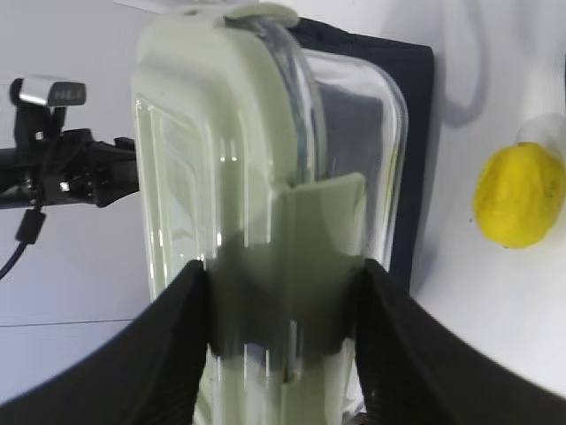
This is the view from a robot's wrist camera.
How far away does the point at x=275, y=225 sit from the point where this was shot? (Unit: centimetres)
8.6 cm

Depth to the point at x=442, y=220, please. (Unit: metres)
0.374 m

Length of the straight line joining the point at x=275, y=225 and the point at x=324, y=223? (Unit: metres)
0.011 m

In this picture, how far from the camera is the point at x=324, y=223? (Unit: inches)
3.5 in

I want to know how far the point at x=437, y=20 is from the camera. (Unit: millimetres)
397 mm

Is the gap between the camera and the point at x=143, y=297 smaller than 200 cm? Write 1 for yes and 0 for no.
1

